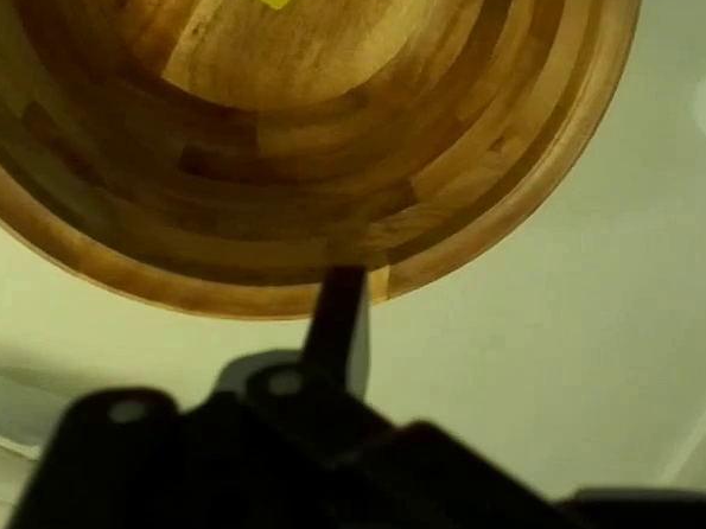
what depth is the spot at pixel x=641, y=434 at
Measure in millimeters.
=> 724 mm.
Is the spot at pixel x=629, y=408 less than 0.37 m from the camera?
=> No.
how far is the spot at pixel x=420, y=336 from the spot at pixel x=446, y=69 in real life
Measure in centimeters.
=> 22 cm.
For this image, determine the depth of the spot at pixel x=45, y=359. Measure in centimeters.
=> 59 cm.
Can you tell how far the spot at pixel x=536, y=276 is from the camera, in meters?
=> 0.61 m.
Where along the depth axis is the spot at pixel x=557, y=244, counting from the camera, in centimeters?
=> 60 cm.
